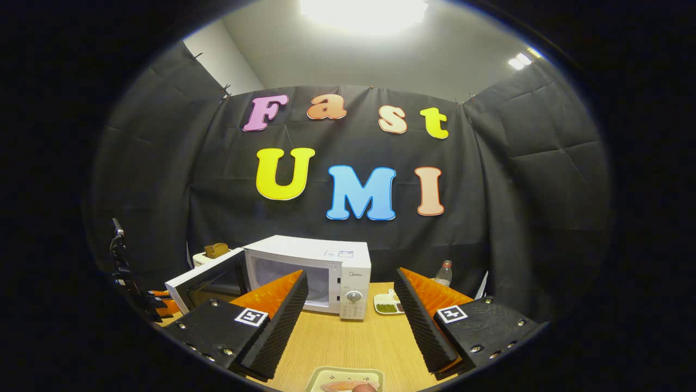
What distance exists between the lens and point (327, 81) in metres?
1.962

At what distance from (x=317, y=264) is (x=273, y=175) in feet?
2.089

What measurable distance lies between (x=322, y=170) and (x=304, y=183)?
122mm

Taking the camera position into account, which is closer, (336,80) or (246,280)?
(246,280)

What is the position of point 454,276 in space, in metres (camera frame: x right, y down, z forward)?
(0.602, 0.494, 0.768)

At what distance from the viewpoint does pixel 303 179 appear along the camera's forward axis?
0.864 m

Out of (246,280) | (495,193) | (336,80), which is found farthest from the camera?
(336,80)

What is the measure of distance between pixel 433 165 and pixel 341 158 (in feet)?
1.710

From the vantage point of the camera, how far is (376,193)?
86.5 cm

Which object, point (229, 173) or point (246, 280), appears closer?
point (246, 280)

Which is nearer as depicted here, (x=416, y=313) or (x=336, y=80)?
(x=416, y=313)

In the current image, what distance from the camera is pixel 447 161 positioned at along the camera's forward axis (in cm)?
89.5

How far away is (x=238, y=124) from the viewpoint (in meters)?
0.896

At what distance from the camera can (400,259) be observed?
2.687ft

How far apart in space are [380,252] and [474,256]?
58.0 cm

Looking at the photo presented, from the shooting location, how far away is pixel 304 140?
0.896 meters

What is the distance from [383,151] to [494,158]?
691 mm

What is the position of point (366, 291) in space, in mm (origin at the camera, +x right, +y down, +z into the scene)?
(49, 280, 407)

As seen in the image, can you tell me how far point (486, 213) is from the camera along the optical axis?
0.772 meters

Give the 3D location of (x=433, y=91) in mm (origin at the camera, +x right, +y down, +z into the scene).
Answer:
(1215, -1764, 1802)

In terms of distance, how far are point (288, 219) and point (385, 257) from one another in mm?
543

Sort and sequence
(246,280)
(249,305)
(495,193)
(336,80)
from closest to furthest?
(249,305), (246,280), (495,193), (336,80)

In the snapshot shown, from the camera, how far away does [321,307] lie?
1.423 feet
